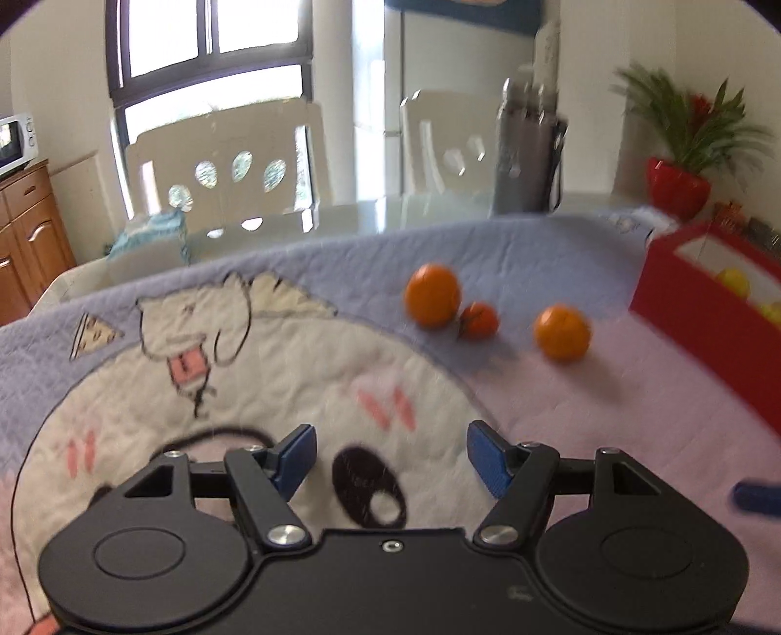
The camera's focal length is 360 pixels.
On the image's horizontal axis, does the small orange-red tomato located at <478, 323> fall left or right of the red box located at <687, 301>? Answer: Left
Is the small orange-red tomato located at <478, 323> too wide relative to a 5.9cm gripper opening? (Y/N) Answer: N
